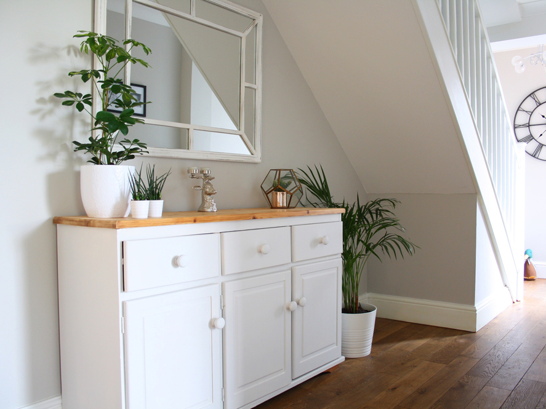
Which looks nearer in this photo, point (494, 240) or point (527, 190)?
point (494, 240)

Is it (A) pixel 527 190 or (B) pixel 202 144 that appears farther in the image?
(A) pixel 527 190

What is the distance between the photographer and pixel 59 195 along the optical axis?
164cm

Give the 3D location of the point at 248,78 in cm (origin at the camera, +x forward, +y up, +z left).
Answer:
(233, 65, 13)

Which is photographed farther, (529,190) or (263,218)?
(529,190)

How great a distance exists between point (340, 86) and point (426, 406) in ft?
5.62

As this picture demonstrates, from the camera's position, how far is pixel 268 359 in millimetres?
1835

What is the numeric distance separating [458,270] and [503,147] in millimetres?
1027

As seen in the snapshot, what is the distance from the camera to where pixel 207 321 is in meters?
1.59

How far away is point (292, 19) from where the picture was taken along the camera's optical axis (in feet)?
7.95

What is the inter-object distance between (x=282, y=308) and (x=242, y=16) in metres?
1.45

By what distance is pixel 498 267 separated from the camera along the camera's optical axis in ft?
10.8

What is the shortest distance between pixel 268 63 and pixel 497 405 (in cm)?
195

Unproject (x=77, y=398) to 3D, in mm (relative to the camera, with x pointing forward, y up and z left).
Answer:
(1556, -659, 660)

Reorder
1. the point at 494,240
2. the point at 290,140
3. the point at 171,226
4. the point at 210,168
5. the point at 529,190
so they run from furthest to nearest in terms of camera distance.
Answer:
the point at 529,190, the point at 494,240, the point at 290,140, the point at 210,168, the point at 171,226

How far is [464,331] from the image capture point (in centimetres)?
281

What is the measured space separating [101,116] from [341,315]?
5.17 feet

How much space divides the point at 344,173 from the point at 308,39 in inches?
36.9

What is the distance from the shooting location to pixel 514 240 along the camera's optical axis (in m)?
3.55

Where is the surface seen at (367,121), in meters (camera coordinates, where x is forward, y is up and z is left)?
(2.74, 0.50, -0.57)

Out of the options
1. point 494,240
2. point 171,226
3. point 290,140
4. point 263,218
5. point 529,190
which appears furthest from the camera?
point 529,190

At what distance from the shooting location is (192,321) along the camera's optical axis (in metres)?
1.54

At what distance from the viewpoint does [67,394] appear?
1.62 m
